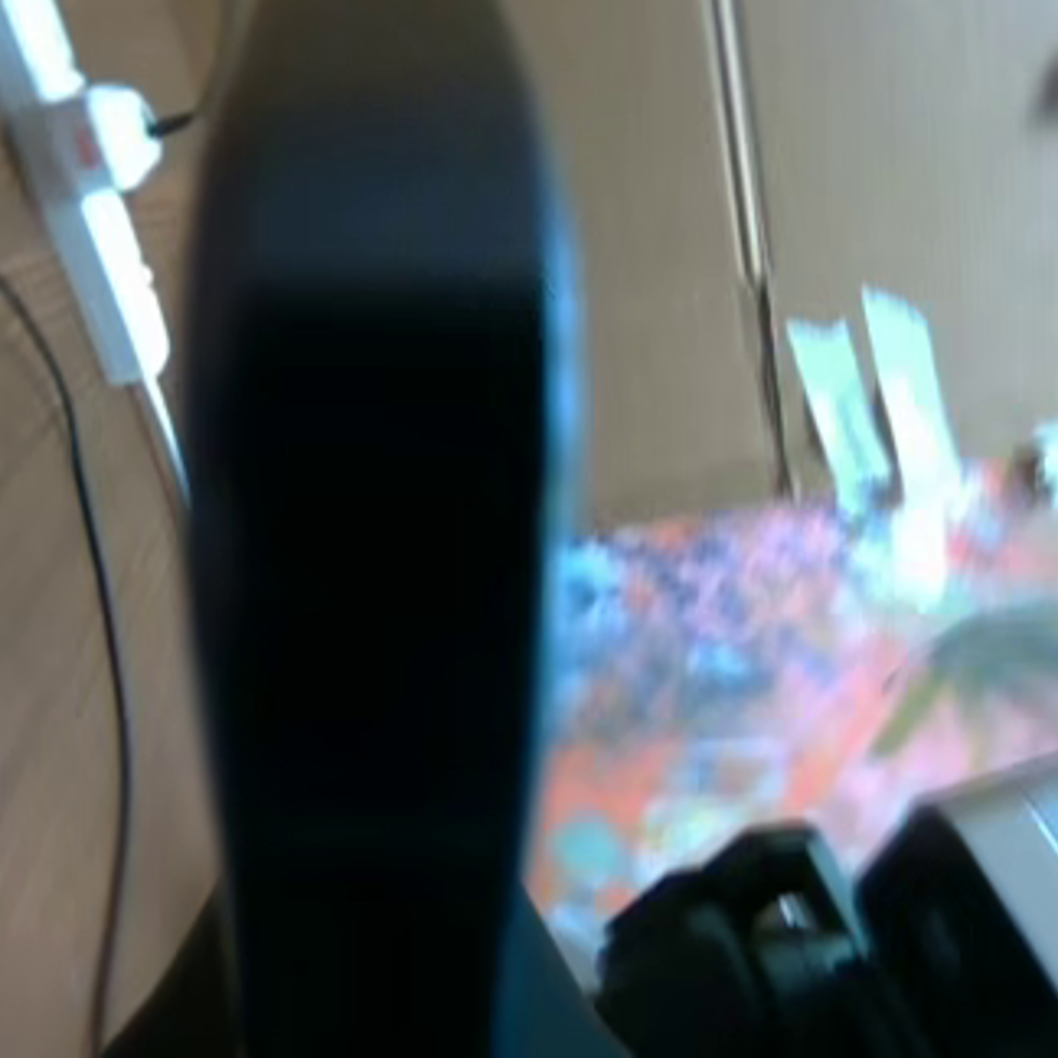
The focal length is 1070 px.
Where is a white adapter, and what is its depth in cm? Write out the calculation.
Pixel: (83, 142)
Endpoints: (36, 198), (158, 150)
Size in the image = sqrt((158 - 36)^2 + (198 - 150)^2) = 131 px
Real size ≈ 6.6 cm
Depth = focal length * real size / size in the image = 1070 * 6.6 / 131 = 53.9 cm
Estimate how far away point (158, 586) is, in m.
0.595
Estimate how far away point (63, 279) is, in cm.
55.5
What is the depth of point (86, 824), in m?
0.463
